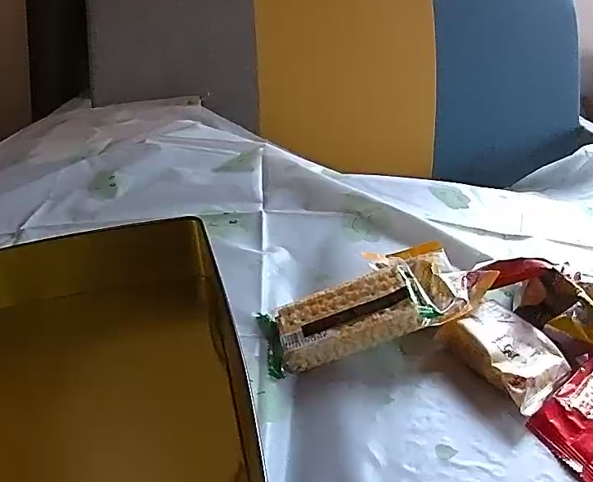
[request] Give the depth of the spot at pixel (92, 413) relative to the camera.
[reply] About 25.7 centimeters.
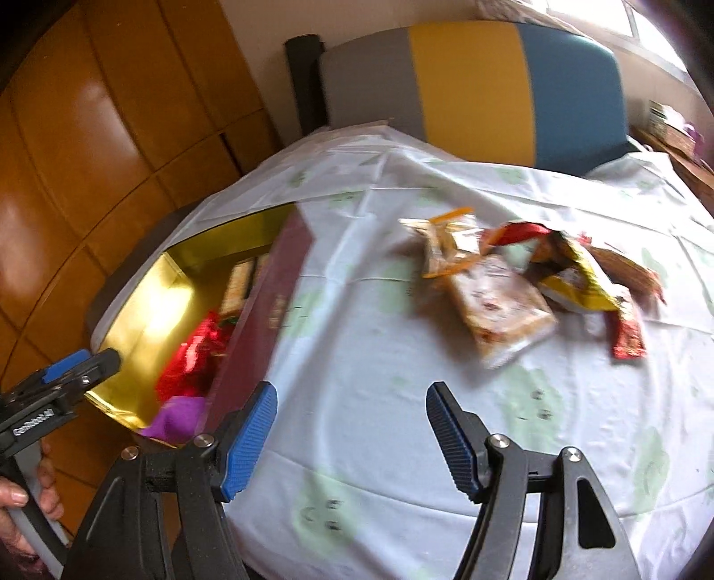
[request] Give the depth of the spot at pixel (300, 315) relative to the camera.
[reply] About 24.9 centimeters.
